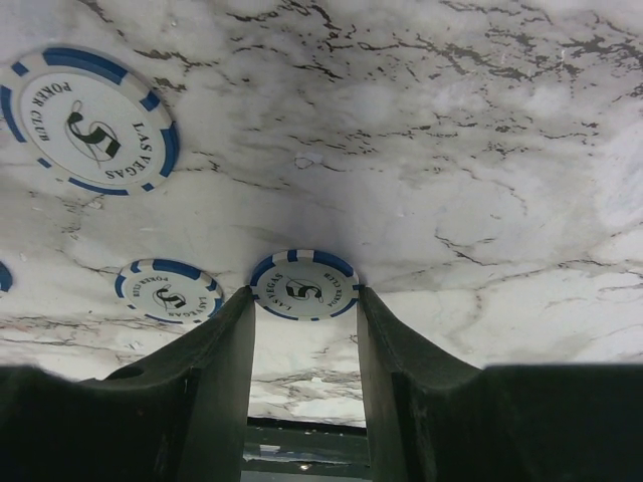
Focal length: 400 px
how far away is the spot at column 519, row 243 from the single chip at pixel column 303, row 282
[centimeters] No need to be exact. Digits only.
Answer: 7
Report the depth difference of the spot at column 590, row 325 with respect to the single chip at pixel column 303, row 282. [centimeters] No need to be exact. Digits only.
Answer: 3
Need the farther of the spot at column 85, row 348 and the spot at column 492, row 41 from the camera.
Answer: spot at column 85, row 348
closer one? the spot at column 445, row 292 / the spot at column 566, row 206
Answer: spot at column 566, row 206
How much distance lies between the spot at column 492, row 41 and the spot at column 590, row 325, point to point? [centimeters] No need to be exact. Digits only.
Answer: 14
